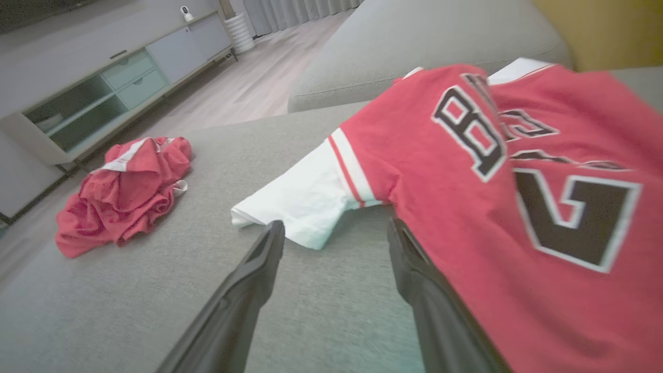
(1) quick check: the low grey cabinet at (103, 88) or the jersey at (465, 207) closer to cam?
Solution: The jersey
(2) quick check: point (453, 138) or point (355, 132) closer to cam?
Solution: Point (453, 138)
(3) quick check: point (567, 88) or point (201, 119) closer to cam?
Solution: Point (567, 88)
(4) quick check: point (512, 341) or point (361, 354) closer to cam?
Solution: Point (512, 341)
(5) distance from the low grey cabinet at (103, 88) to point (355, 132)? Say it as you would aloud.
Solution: Two hundred thirty-nine centimetres
